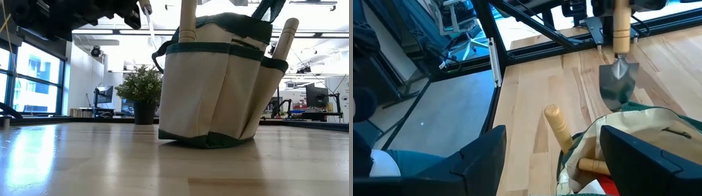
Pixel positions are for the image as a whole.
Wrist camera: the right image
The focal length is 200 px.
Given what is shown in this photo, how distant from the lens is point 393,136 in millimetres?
1871

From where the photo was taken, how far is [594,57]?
576 mm

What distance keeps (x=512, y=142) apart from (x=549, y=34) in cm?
34.6

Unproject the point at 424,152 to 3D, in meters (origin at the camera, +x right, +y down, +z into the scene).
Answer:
(-0.811, 0.432, 1.606)

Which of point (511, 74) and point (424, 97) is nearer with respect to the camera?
point (511, 74)

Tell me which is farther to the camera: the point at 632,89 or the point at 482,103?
the point at 482,103

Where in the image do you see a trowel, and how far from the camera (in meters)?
[619, 80], 0.235 meters

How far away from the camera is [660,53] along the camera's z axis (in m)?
0.505

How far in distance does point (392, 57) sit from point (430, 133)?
1326 mm

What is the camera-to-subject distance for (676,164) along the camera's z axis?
0.200ft

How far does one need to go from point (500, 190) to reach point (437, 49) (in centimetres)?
52.9

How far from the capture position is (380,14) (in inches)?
89.21

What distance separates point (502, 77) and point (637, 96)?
15.24 inches

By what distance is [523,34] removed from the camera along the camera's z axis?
82.2 cm

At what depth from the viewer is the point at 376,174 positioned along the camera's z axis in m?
0.637

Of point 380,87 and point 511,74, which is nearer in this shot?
point 511,74

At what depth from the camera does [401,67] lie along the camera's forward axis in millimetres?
2594

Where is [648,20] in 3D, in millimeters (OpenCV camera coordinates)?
(389, -248, 610)
